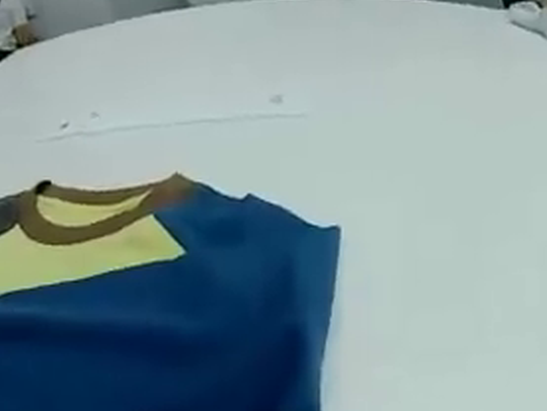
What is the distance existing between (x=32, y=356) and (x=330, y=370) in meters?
0.151

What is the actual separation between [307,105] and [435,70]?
0.191 metres

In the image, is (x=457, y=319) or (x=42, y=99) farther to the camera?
(x=42, y=99)

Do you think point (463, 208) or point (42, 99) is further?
point (42, 99)

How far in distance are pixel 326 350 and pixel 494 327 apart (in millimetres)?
89

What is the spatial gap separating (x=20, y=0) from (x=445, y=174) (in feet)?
7.671

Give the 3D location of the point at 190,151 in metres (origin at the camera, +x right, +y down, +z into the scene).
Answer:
(-0.067, -0.045, 0.336)

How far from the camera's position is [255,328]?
0.184 meters

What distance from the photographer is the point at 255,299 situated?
19.9 centimetres

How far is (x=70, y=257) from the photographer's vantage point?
237 mm

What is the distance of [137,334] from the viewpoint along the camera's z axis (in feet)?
0.612

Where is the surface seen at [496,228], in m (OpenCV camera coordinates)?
(0.144, 0.010, 0.242)

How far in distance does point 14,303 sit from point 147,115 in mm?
250

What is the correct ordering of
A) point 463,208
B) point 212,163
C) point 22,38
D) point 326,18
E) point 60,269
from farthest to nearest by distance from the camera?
point 22,38 > point 326,18 > point 212,163 > point 463,208 > point 60,269

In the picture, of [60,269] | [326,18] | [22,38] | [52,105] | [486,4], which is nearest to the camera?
[60,269]

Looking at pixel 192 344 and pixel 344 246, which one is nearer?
pixel 192 344

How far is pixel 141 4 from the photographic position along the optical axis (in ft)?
5.470

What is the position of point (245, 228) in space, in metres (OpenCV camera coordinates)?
(-0.016, 0.013, 0.245)

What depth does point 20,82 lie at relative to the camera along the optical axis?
24.61 inches

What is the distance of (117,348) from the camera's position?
182 mm

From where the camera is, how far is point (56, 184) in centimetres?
30.9

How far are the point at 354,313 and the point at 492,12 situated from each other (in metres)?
0.883

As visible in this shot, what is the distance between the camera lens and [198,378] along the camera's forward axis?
168 mm
